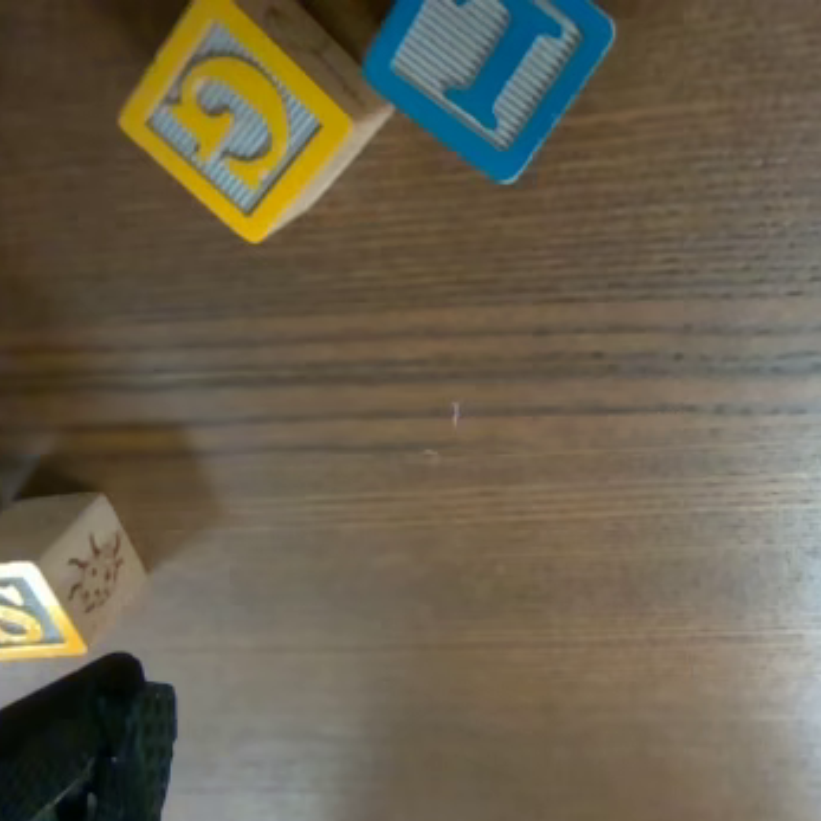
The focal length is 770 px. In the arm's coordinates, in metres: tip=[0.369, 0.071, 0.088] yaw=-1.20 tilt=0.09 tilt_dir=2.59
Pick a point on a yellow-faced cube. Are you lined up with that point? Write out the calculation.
Yellow-faced cube: pixel (41, 580)
Where the gripper would land: (557, 377)
Error right in the image ≈ -0.123 m
Error up in the image ≈ -0.046 m
Image right, in the arm's axes = (cos(yaw), sin(yaw)) = (cos(-1.20), sin(-1.20)) = (0.362, -0.932)
Image up, in the arm's axes = (-sin(yaw), cos(yaw)) = (0.932, 0.362)
Move = error right × image right + error up × image up = -0.123 × (0.362, -0.932) + (-0.046) × (0.932, 0.362) = (-0.087, 0.098) m
New position = tip + move = (0.369, 0.071) + (-0.087, 0.098) = (0.282, 0.169) m
Distance to move = √((-0.087)² + 0.098²) = 0.131 m
Lined up (within 0.02 m)? 0.131 ≥ 0.02, so no
